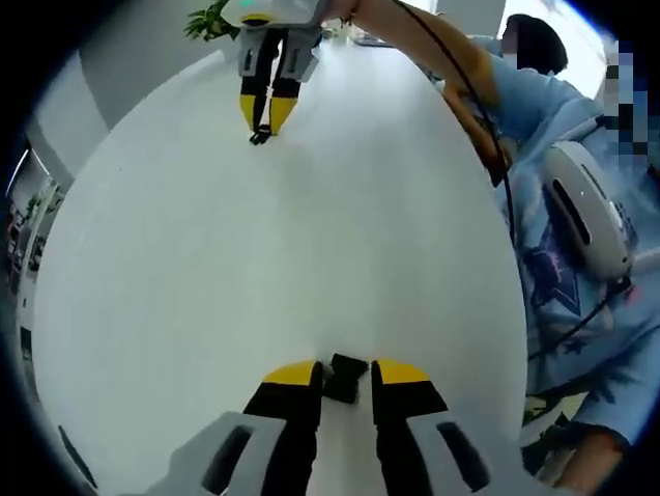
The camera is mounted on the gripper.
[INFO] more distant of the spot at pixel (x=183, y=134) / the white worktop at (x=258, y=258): The spot at pixel (x=183, y=134).
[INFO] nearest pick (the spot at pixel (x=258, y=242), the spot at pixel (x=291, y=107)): The spot at pixel (x=258, y=242).
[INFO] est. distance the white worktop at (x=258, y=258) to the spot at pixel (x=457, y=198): 18 cm.
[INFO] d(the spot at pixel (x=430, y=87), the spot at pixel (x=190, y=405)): 56 cm.
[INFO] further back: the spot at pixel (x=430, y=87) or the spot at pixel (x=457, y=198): The spot at pixel (x=430, y=87).
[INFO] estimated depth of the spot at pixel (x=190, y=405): 10 cm.
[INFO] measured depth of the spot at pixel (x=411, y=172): 19 cm.
